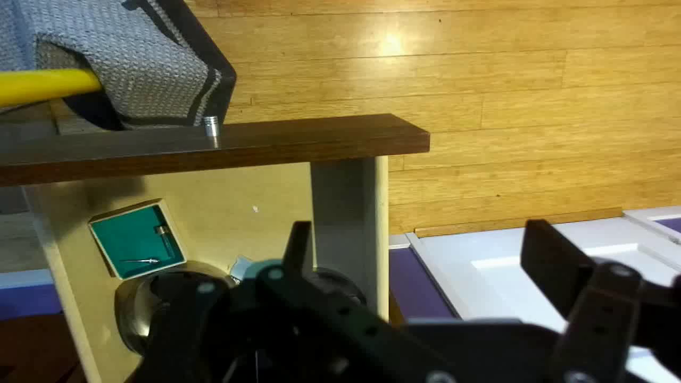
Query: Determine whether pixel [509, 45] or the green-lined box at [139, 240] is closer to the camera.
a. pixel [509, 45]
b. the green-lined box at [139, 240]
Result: b. the green-lined box at [139, 240]
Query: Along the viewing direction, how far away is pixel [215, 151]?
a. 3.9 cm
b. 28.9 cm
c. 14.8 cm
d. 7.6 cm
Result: b. 28.9 cm
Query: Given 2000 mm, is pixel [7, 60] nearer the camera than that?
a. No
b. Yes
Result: b. Yes
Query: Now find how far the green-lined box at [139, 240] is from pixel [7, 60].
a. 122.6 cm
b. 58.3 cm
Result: a. 122.6 cm
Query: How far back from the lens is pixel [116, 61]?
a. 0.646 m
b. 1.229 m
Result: b. 1.229 m
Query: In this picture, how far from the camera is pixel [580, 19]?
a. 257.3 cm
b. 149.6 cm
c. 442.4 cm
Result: b. 149.6 cm
